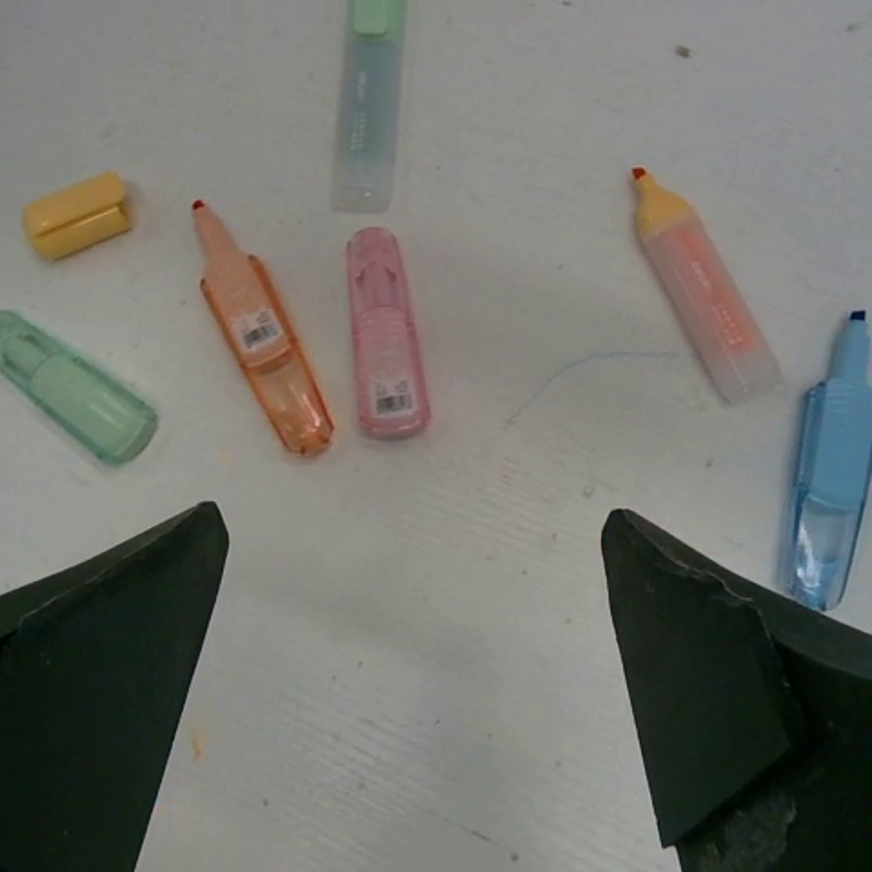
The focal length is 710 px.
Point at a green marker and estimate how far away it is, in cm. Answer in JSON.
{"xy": [97, 409], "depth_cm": 27.0}
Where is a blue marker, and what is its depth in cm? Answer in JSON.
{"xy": [843, 407], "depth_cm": 26.0}
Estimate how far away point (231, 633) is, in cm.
26.5
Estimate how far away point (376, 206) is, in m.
0.296
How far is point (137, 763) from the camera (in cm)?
11.0
